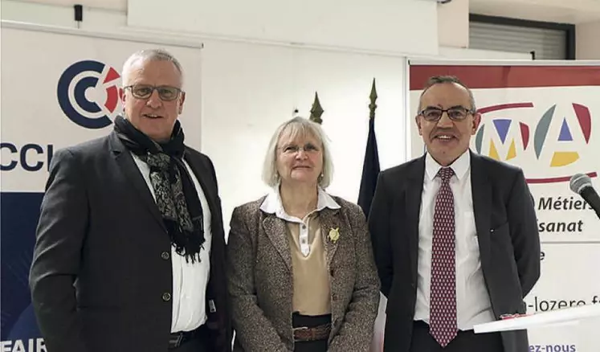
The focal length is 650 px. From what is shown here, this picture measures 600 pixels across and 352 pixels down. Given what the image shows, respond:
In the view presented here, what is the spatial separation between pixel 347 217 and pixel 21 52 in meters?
1.38

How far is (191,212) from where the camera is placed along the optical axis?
2037mm

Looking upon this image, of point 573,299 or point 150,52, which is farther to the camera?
point 573,299

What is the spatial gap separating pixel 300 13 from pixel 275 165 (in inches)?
87.6

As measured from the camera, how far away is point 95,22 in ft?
12.7

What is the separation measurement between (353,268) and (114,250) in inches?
33.1

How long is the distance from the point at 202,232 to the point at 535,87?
2023 millimetres

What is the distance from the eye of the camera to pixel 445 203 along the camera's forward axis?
89.8 inches

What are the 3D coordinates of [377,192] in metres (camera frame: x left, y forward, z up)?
(-0.30, 2.48, -0.06)

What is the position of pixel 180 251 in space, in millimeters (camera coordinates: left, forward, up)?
(359, 1942, -225)

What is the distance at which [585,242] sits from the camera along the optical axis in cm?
327

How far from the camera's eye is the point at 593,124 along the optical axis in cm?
324

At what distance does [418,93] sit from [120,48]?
144cm

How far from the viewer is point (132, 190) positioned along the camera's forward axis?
1905mm

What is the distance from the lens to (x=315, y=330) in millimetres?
2201

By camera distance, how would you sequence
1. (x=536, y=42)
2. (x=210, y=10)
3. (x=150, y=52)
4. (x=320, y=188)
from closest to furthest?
(x=150, y=52), (x=320, y=188), (x=210, y=10), (x=536, y=42)

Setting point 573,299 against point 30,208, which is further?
point 573,299

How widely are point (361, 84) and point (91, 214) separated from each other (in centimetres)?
308

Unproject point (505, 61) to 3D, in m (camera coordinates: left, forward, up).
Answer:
(-1.03, 3.26, 0.58)

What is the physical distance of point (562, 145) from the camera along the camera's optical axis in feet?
10.7

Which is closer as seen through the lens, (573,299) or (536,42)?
(573,299)

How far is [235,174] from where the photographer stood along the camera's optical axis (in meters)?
4.26

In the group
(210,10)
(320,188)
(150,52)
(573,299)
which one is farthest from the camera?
(210,10)
